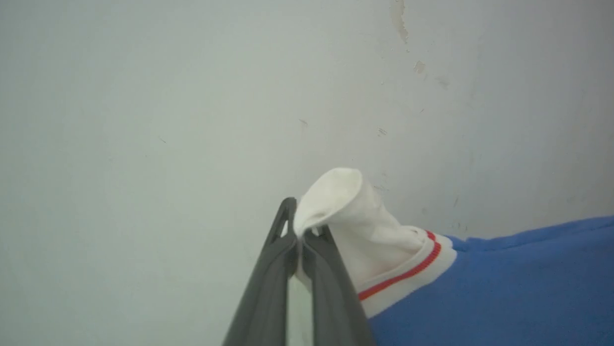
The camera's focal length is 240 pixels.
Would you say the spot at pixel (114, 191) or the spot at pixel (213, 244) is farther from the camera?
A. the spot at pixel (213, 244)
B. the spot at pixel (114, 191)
A. the spot at pixel (213, 244)

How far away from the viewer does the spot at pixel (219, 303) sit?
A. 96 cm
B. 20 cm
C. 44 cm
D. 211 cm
C. 44 cm

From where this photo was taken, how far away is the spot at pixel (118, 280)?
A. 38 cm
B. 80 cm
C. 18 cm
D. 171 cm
A. 38 cm

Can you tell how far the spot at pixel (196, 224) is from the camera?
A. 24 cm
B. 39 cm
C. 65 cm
B. 39 cm

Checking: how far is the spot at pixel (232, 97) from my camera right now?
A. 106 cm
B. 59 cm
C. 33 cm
C. 33 cm

